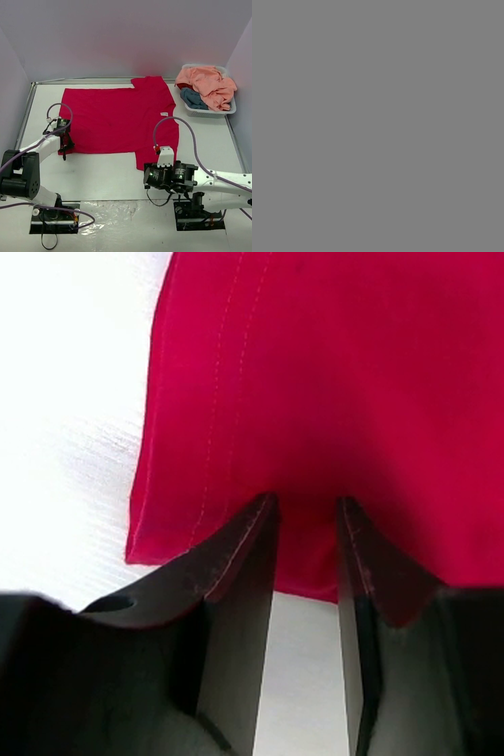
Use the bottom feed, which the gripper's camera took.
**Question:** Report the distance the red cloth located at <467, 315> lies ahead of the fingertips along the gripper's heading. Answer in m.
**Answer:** 0.031

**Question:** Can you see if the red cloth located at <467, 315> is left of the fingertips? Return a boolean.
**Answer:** False

